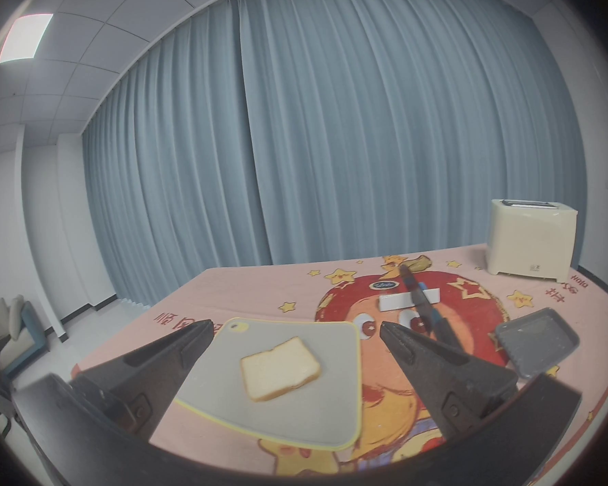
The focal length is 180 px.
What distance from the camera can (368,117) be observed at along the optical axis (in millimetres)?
792

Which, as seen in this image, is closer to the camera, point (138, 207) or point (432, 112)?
point (432, 112)

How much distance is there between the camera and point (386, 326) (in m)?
0.09

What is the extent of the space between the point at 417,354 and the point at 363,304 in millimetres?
286

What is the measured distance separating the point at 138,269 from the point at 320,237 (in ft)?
6.84

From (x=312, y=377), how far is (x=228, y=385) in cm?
11.6

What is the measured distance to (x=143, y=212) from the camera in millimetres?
1279

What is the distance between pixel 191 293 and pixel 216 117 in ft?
3.58

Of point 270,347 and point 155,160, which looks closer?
point 270,347

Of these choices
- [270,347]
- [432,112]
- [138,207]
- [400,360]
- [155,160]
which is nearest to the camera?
[400,360]

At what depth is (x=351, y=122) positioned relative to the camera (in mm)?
822

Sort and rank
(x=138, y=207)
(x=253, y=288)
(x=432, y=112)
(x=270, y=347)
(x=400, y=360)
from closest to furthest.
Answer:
(x=400, y=360) → (x=270, y=347) → (x=253, y=288) → (x=432, y=112) → (x=138, y=207)

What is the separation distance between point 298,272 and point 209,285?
0.29 meters

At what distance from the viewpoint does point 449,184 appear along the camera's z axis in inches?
32.77

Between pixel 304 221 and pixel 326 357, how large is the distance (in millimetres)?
851

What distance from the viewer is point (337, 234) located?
39.89 inches

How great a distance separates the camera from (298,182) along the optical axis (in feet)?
3.18

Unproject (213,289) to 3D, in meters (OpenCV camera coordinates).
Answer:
(-0.271, 0.141, 0.491)

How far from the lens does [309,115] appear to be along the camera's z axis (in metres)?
0.86

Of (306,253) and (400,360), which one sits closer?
(400,360)

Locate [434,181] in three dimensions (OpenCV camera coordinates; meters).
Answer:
(0.718, -0.328, 0.813)

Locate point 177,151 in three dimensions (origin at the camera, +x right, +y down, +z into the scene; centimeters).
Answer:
(-93.3, -67.5, 103.2)

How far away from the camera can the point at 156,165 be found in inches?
44.04
